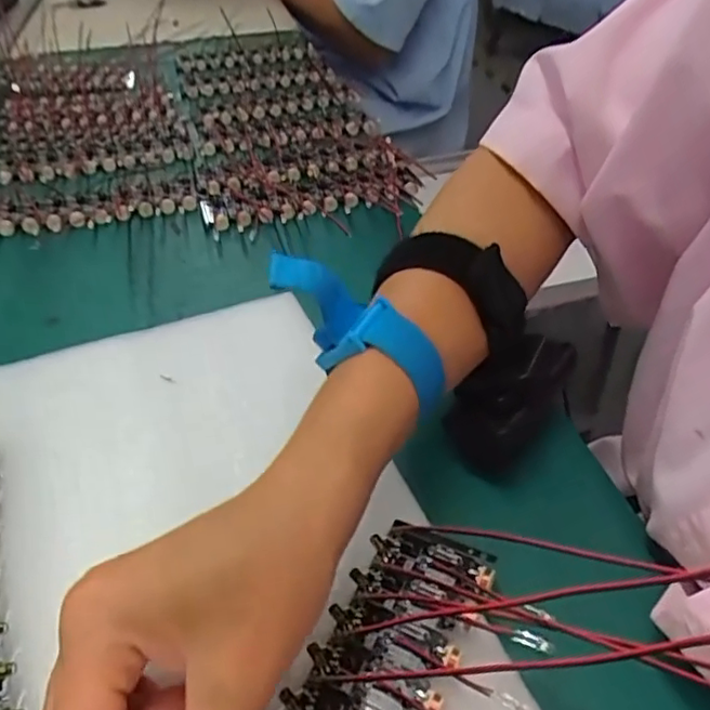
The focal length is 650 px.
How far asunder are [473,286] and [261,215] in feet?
0.833

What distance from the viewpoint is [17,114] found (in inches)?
24.49

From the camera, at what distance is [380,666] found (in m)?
0.212

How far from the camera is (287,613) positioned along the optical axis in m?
0.169

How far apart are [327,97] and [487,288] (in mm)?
453

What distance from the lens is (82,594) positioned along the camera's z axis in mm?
164

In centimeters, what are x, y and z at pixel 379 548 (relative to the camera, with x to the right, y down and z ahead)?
(0.9, 7.3, 24.6)

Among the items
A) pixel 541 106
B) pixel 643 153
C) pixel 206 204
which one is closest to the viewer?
pixel 643 153

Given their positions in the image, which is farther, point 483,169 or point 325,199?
point 325,199

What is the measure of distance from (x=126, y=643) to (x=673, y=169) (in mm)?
237

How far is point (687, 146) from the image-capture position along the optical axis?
9.16 inches

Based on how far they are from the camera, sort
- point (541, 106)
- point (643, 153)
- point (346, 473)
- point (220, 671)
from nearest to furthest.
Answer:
point (220, 671) → point (346, 473) → point (643, 153) → point (541, 106)

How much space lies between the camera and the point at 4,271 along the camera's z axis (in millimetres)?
433

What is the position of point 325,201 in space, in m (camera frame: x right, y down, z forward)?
(-0.022, -0.113, 0.479)

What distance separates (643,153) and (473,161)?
0.238 feet

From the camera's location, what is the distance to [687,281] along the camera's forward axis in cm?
26.1

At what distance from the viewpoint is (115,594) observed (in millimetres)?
162

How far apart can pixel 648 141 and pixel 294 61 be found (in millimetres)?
606

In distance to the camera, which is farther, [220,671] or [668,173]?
[668,173]

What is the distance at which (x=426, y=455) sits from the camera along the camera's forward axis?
10.79 inches

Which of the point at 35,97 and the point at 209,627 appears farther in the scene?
the point at 35,97

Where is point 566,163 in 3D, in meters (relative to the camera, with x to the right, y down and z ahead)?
(0.087, -0.079, 0.267)

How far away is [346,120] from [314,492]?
47.7 centimetres
